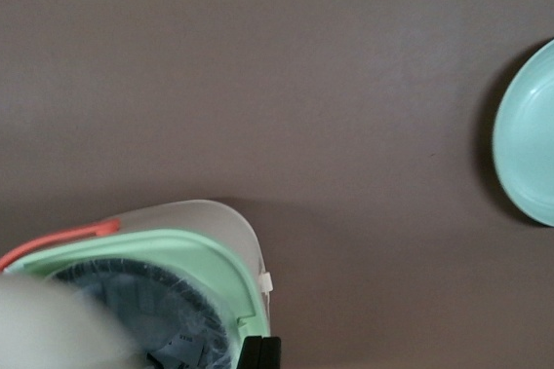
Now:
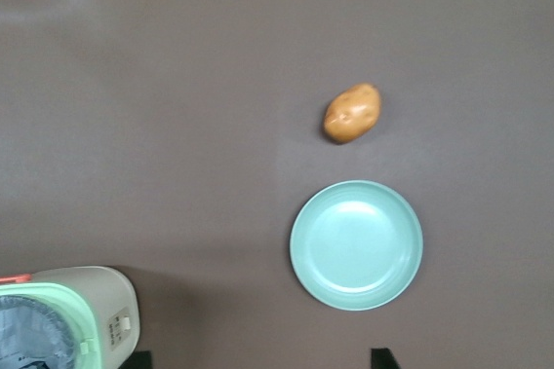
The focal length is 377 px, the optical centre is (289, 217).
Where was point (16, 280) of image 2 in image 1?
[97, 233]
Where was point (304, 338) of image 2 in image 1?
[499, 275]
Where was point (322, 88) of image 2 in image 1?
out of view
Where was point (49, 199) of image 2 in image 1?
[97, 102]
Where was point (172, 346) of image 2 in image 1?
[310, 305]
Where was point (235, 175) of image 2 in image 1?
[396, 33]
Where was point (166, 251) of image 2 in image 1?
[292, 168]
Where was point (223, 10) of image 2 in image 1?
out of view
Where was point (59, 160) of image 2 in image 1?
[104, 33]
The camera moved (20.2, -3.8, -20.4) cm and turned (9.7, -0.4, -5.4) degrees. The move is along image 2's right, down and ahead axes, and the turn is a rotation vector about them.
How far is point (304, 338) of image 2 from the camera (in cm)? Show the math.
Match in image 1: (499, 275)
Lens distortion: small
Corrected for the turn = (499, 275) rotated by (-9.7, 0.4, 5.4) degrees = (503, 364)
Shift in x = 503 - 304 = 199 px
Pixels from centre = 503 - 289 = 214 px
Depth = (focal length * move right - pixels from centre * move ahead) / shift = (377 * 20.2 - 214 * (-20.4)) / 199 = (7615.4 - (-4365.6)) / 199 = 11981 / 199 = 60.2 cm
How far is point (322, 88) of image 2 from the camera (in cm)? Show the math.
Match in image 1: out of view, so can't triangulate
Depth ~ 57.7 cm
